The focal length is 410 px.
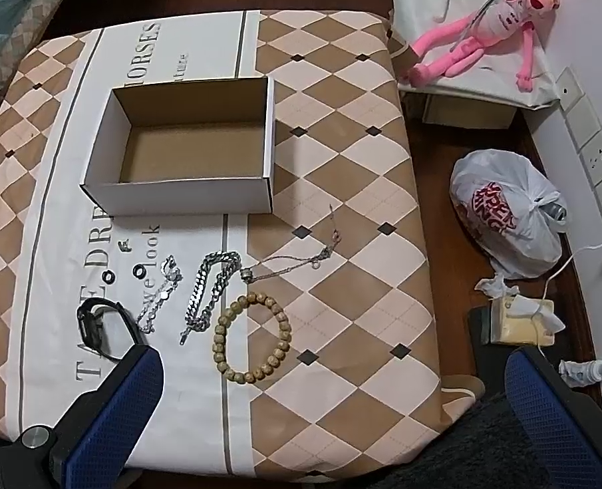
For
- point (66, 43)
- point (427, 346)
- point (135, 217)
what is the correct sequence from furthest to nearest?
point (66, 43) → point (135, 217) → point (427, 346)

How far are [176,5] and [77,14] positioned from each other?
414mm

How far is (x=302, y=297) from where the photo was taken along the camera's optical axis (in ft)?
1.239

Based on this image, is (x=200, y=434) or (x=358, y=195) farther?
(x=358, y=195)

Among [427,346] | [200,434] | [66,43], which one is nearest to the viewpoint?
[200,434]

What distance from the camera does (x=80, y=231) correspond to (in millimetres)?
400

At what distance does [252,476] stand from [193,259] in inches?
8.37

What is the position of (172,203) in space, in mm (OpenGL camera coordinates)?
(-125, 39, -383)

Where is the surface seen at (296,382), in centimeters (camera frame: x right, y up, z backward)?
(-0.5, -12.2, -35.0)

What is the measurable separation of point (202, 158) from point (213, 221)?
0.248 ft

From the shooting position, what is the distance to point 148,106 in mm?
414

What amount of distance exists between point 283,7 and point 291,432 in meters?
1.250

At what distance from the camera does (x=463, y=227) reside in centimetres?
88.5

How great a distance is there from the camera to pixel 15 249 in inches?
15.40

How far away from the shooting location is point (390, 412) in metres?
0.339

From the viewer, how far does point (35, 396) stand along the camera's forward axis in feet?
1.099

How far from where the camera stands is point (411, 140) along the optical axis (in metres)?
0.971

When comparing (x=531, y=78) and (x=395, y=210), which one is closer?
(x=395, y=210)

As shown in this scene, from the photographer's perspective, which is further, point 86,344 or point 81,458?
point 86,344

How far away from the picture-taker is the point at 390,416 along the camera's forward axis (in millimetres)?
338

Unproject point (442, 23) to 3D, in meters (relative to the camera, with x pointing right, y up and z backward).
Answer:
(0.351, 0.561, -0.887)

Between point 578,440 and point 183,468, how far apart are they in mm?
349

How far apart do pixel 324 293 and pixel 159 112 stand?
0.268 metres
